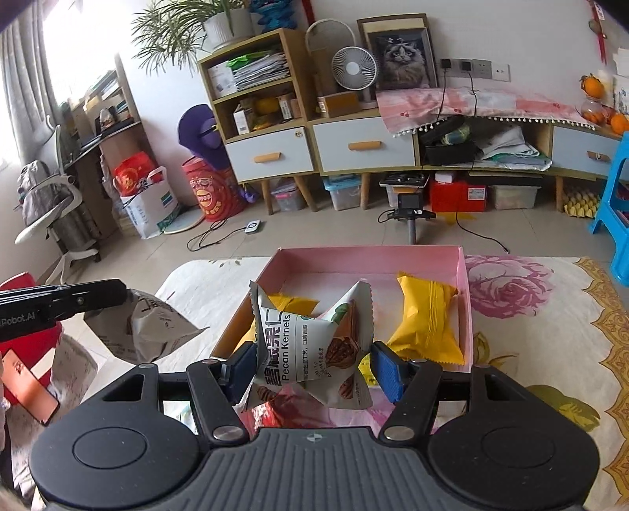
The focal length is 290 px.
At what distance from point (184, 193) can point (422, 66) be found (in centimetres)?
151.8

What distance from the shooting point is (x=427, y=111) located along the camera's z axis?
0.835 meters

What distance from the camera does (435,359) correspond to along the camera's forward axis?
242 mm

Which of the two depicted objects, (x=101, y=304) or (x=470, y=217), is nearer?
(x=101, y=304)

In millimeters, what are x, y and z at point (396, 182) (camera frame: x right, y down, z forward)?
(310, -370, 1058)

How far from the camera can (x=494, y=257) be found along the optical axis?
0.362m

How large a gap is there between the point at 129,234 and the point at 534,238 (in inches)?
89.65

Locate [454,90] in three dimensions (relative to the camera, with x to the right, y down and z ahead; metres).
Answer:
(0.504, -0.683, 0.816)

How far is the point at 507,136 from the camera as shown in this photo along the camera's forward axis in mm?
821

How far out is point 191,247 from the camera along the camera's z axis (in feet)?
4.371

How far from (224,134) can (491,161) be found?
1075 millimetres

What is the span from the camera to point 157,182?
1.442m

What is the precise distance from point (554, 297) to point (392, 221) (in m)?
0.851

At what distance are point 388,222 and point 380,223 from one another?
1.21 inches

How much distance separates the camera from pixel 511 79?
0.813 meters

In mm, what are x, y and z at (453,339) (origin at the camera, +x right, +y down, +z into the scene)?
(127, 56, 244)

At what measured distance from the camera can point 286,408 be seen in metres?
0.256

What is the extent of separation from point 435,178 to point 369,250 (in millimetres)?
833

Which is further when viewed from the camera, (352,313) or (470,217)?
(470,217)

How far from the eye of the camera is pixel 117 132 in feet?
4.304

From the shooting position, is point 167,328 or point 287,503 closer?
point 287,503

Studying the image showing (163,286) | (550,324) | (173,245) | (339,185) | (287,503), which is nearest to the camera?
(287,503)

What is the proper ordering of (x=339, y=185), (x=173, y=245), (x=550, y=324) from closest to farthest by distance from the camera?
(x=550, y=324) → (x=339, y=185) → (x=173, y=245)
